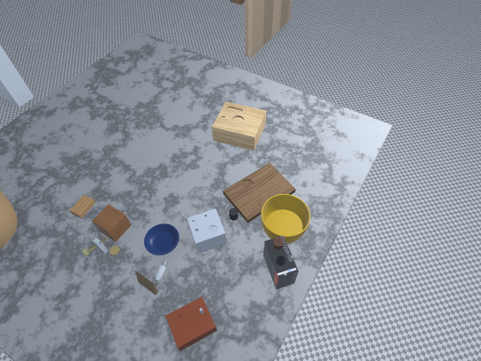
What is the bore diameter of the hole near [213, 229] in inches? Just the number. 0.7
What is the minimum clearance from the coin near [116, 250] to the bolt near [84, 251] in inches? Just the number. 0.8
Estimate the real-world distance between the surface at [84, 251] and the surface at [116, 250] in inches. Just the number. 2.6
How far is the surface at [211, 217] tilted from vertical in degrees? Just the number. 90
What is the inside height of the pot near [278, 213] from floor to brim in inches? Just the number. 2.1
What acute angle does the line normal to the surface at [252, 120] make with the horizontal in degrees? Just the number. 90
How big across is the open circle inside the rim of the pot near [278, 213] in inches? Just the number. 4.1
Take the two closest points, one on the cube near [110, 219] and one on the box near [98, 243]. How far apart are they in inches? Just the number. 0.9
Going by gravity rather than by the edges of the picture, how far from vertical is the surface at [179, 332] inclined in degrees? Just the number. 90
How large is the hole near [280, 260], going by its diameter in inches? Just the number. 0.8
